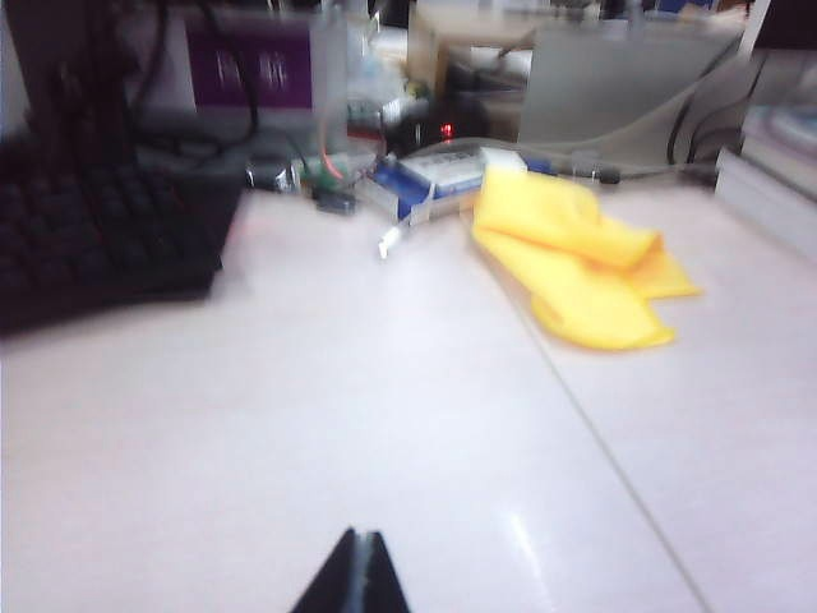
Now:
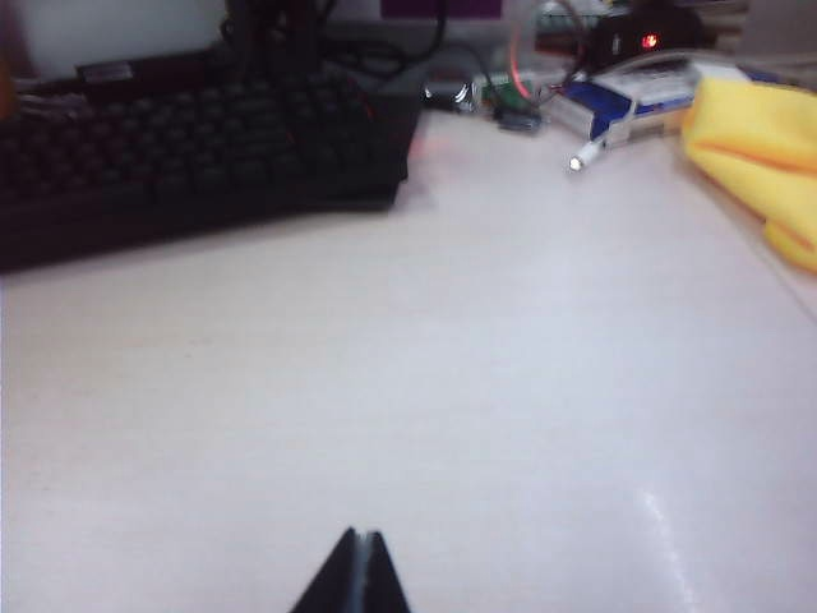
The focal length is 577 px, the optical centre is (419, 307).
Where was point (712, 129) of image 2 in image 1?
[493, 216]
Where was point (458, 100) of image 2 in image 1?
[279, 181]
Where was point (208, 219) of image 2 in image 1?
[8, 323]
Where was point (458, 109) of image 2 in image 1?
[279, 190]
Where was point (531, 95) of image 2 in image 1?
[345, 178]
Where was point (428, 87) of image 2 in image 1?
[249, 168]
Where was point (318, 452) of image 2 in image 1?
[120, 563]
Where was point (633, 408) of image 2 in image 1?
[414, 478]
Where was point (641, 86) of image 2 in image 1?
[440, 170]
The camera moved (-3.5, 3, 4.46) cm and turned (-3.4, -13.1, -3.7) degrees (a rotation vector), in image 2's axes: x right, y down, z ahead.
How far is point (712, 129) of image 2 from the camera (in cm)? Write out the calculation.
In image 1: (493, 216)
Lens distortion: small
Corrected for the turn = (493, 216) rotated by (3.4, 13.1, 3.7) degrees = (643, 184)
Disparity in x = 643 − 712 = -69 px
Pixels from centre = 643 − 419 = 224 px
Depth = (focal length × move right − pixels from centre × move ahead) / disparity = (577 × (-3.5) − 224 × 4.46) / (-69) = (-2019.5 − 999.04) / (-69) = -3018.54 / (-69) = 43.7 cm
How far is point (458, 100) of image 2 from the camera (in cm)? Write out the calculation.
In image 1: (279, 181)
Lens distortion: small
Corrected for the turn = (279, 181) rotated by (3.4, 13.1, 3.7) degrees = (422, 144)
Disparity in y = 144 − 100 = 44 px
Pixels from centre = 144 − 307 = -163 px
Depth = (focal length × move down − pixels from centre × move ahead) / disparity = (577 × 3 − (-163) × 4.46) / 44 = (1731 − (-726.98)) / 44 = 2457.98 / 44 = 55.9 cm
